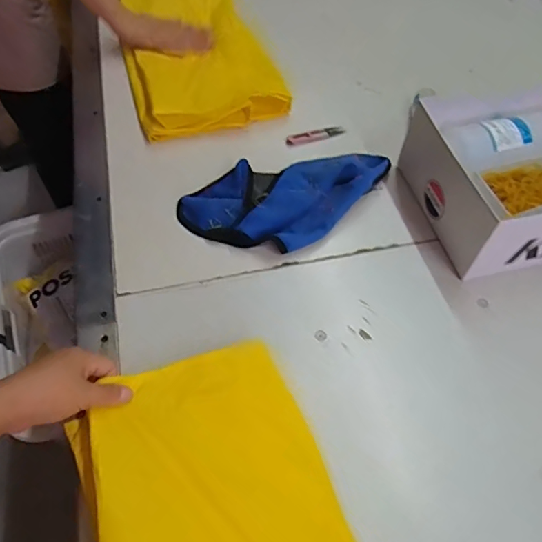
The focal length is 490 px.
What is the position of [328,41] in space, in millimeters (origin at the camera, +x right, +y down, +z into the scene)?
(157, -627, 1332)

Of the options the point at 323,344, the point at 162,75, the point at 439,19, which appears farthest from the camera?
the point at 439,19

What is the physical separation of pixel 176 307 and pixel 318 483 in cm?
27.7

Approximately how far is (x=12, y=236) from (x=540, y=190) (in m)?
1.199

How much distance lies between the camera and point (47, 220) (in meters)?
1.299

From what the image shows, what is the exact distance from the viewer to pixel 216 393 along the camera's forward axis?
506mm

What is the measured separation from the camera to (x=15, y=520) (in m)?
1.253

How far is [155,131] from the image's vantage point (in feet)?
2.569

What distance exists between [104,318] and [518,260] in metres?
0.534

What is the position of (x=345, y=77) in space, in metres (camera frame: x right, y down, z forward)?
(0.210, -0.544, 1.369)

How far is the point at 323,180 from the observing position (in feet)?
2.321

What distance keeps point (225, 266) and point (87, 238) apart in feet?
0.649

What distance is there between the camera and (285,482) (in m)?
0.466

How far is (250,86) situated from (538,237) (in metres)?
0.560

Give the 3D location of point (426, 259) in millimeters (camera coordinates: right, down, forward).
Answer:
(213, -16, 669)

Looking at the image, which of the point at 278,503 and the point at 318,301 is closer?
the point at 278,503

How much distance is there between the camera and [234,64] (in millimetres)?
930

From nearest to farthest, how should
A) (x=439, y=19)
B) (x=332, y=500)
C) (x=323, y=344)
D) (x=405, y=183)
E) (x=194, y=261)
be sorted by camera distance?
(x=332, y=500)
(x=323, y=344)
(x=194, y=261)
(x=405, y=183)
(x=439, y=19)

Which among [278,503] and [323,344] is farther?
[323,344]

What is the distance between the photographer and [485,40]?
1.312m

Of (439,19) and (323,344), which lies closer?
(323,344)

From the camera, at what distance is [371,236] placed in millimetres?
693

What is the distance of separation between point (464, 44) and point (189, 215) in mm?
1040
